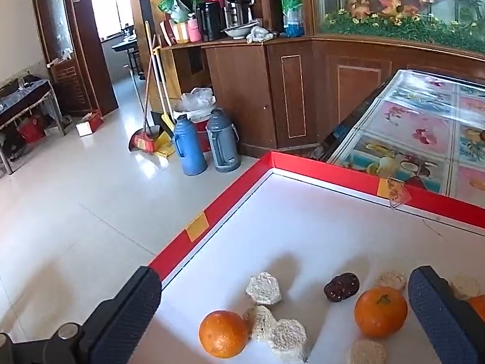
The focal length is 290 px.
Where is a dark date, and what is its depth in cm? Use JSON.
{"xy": [343, 285], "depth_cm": 19.5}
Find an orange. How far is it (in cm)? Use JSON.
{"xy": [224, 333], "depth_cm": 16.0}
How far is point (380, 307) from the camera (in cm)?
16.3
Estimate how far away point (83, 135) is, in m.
2.549
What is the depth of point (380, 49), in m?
1.219
